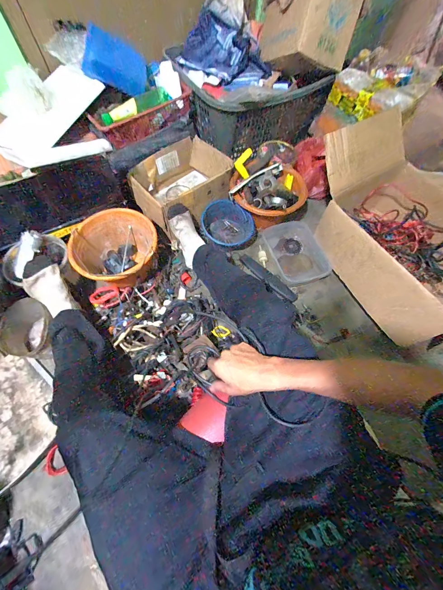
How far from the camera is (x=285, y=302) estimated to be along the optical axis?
876 millimetres

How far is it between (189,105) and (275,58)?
0.336m

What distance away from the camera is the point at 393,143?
36.04 inches

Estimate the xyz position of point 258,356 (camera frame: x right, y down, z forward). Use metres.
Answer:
(0.064, 0.107, 0.464)

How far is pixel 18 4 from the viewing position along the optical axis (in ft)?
2.339

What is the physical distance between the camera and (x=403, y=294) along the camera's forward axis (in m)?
0.753

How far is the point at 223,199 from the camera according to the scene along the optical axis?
38.43 inches

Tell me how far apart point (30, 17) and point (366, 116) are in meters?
1.056

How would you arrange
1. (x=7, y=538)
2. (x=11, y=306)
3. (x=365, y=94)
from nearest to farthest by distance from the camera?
1. (x=7, y=538)
2. (x=11, y=306)
3. (x=365, y=94)

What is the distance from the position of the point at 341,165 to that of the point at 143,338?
781 millimetres

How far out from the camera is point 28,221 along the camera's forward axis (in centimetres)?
74.4

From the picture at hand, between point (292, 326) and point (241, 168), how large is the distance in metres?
0.567

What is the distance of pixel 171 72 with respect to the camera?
0.866 metres

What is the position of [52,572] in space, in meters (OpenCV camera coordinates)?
(-0.395, 0.647, 0.619)

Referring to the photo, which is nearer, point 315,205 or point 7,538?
point 7,538

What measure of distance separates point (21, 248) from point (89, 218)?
0.674ft

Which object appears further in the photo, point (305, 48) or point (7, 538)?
point (305, 48)

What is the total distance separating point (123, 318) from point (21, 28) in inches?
33.94

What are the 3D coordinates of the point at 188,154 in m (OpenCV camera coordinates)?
(-0.120, -0.508, 0.958)

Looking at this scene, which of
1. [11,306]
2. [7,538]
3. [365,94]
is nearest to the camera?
[7,538]

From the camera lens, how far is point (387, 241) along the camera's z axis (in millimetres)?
882

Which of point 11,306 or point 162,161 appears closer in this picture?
point 11,306

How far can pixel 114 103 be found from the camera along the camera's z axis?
814 millimetres
